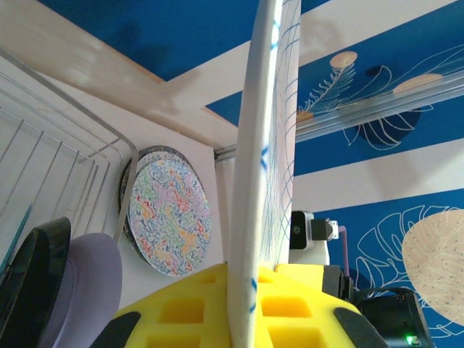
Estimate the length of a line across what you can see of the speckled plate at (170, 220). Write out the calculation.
Real size ~ 26.4 cm
Opposite edges: (164, 273), (174, 156)
Apparent size = sqrt((174 - 164)**2 + (273 - 156)**2) = 117 px
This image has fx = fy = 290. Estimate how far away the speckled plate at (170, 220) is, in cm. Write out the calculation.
Depth = focal length * real size / apparent size = 290 * 26.4 / 117 = 65.4 cm
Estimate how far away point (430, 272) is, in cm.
62.7
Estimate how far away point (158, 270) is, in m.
0.542
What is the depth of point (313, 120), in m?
0.787
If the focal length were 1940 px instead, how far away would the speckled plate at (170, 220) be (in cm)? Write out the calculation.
Depth = focal length * real size / apparent size = 1940 * 26.4 / 117 = 437.7 cm
